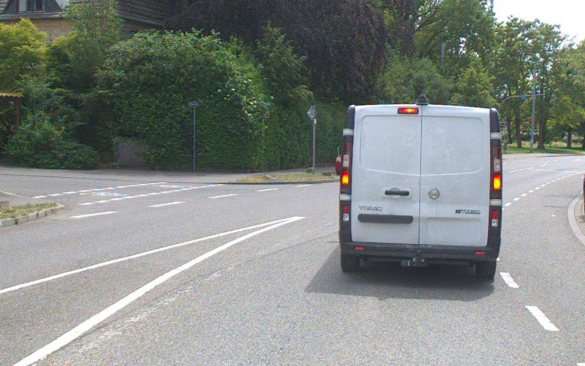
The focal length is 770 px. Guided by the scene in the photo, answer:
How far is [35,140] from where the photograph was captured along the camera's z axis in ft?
101

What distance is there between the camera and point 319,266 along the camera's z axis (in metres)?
9.51

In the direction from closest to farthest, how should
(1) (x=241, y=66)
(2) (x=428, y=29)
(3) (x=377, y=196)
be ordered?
(3) (x=377, y=196), (1) (x=241, y=66), (2) (x=428, y=29)

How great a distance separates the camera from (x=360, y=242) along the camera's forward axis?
838cm

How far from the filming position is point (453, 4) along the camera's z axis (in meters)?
62.6

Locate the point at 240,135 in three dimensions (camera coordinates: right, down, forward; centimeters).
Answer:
(-224, -194, 3311)

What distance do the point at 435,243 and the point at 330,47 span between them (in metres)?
30.6

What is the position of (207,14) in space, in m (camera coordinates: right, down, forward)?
(-4.41, -8.27, 39.53)

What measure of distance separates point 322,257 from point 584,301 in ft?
11.6

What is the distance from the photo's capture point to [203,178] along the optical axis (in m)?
29.6

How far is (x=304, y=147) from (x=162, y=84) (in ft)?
28.7

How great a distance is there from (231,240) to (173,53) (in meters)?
21.8

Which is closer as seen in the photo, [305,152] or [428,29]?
[305,152]

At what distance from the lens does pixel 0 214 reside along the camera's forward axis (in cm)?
1499

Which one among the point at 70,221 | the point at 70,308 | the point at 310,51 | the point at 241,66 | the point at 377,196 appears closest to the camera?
the point at 70,308

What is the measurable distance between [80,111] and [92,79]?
172cm

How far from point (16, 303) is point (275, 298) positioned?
2.39 metres

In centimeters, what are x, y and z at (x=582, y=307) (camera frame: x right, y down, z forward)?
(284, 116, 748)

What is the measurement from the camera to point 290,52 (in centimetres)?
3637

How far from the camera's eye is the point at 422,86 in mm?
53755

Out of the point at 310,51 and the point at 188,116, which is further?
the point at 310,51

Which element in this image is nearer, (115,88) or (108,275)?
(108,275)

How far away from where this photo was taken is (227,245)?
11.1 m
